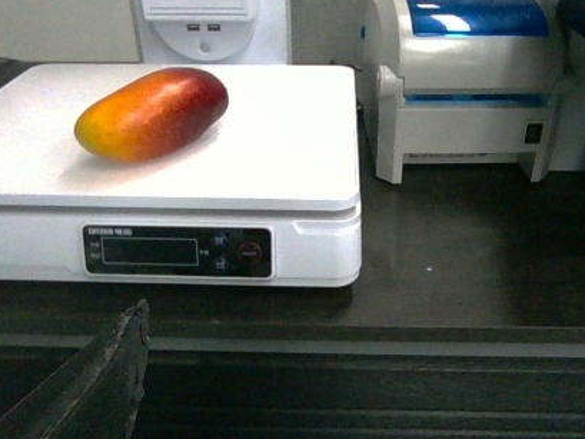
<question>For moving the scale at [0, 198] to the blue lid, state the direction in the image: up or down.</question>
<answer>up</answer>
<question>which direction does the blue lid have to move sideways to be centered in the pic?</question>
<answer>left</answer>
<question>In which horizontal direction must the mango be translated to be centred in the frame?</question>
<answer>right</answer>
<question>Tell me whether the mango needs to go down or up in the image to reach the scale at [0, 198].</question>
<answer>down</answer>
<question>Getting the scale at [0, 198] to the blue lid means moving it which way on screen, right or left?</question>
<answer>right</answer>
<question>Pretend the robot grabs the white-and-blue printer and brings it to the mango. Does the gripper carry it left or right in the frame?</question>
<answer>left</answer>
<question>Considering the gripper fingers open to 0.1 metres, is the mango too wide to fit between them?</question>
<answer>No</answer>
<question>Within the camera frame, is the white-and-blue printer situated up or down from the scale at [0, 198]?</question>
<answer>up</answer>
